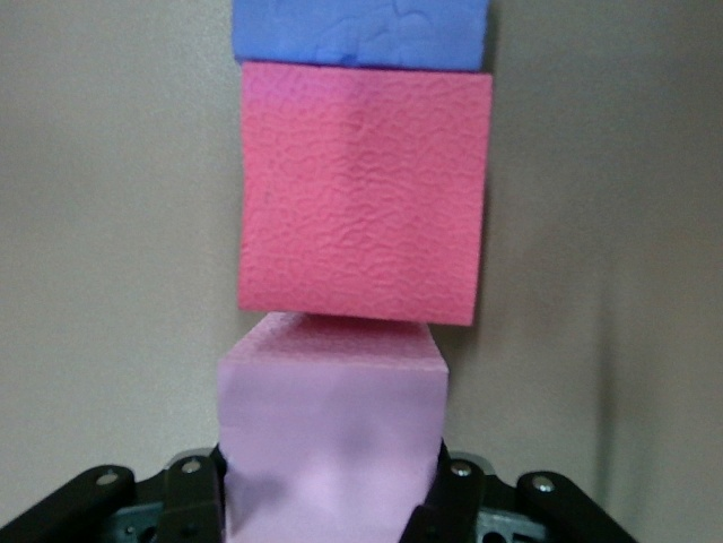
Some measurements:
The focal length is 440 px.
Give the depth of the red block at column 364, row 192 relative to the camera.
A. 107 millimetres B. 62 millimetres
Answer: A.
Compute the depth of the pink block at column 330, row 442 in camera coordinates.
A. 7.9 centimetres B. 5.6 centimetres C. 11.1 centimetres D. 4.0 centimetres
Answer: C.
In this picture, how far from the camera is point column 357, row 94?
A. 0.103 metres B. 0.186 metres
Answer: A.
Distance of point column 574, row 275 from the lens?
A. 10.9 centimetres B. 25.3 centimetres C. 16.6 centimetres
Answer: C.
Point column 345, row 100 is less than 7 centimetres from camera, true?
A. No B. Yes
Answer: A.
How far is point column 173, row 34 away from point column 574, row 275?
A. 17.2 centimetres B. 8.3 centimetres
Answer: A.
